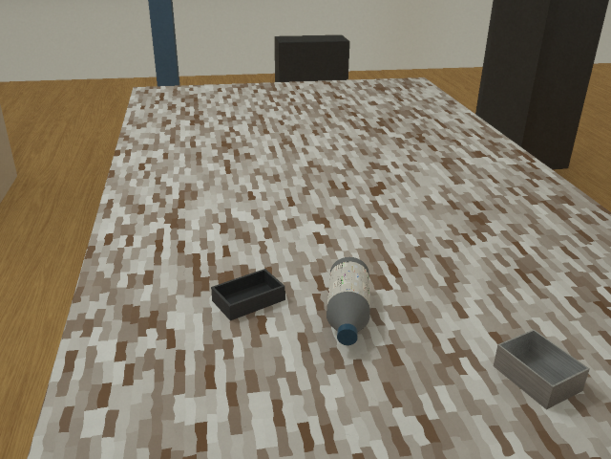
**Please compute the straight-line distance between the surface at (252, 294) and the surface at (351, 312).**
203 mm

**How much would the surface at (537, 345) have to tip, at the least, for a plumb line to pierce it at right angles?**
90°

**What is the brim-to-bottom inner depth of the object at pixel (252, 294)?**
25 mm

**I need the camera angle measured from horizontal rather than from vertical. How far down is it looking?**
29°

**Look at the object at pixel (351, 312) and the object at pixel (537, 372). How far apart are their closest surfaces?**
188 mm

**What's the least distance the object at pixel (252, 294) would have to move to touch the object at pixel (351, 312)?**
73 mm

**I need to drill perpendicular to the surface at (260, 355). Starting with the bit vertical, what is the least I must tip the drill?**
0°

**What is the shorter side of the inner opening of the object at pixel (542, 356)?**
68 mm

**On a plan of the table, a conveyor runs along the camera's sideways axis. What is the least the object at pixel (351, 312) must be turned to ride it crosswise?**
4°

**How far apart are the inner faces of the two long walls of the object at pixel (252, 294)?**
57 mm

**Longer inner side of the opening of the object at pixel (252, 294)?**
96 mm

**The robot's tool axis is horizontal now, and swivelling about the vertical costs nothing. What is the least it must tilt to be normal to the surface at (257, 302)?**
1°

